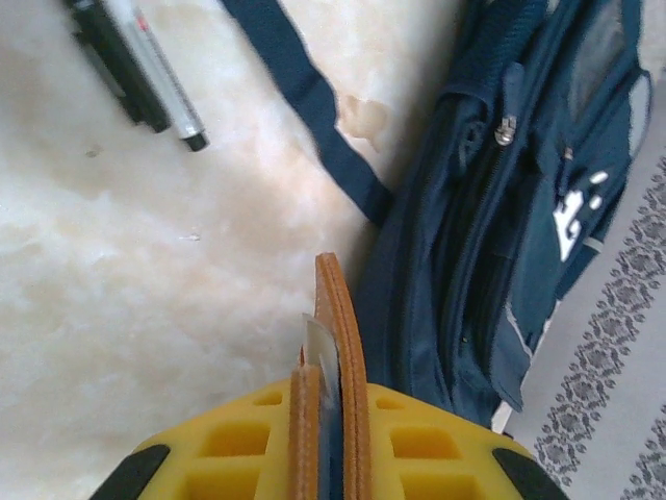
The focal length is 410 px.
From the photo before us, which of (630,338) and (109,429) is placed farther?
(630,338)

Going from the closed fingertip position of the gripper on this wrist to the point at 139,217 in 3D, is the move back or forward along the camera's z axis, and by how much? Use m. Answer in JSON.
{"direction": "forward", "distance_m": 0.084}

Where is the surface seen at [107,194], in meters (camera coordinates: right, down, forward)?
(-0.089, -0.024, 0.166)

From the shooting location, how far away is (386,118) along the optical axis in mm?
264

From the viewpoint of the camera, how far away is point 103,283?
0.176m

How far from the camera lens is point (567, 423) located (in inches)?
27.34

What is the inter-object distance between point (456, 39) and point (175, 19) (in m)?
0.205

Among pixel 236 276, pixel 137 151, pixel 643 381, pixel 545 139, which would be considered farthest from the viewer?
pixel 643 381

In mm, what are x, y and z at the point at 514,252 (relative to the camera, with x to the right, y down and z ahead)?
(116, -1, 251)

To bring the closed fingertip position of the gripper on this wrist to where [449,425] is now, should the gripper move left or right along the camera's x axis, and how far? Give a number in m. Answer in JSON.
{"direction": "right", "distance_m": 0.021}

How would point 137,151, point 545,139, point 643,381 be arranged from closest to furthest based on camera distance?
point 137,151
point 545,139
point 643,381

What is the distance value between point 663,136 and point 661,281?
259 mm

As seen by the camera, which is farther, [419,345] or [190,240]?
[419,345]

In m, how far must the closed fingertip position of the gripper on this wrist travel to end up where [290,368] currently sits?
0.188

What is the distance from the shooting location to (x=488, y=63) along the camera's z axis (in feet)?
0.743

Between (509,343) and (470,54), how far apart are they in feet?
0.626

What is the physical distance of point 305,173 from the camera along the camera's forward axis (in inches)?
9.17

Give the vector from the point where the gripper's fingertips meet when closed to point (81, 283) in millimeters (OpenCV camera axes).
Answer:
(-103, -22, 76)

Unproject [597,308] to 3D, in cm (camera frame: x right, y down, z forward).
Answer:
(47.6, 9.7, 70.9)

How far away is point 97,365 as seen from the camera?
0.607ft

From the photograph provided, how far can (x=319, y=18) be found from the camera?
0.682ft

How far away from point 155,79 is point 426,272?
0.577 ft

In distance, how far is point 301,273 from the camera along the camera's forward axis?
25.4 centimetres

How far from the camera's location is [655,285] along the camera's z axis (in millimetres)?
667

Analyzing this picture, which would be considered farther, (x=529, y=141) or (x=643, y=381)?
(x=643, y=381)

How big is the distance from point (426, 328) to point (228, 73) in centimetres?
17.7

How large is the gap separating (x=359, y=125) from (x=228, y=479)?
0.730 ft
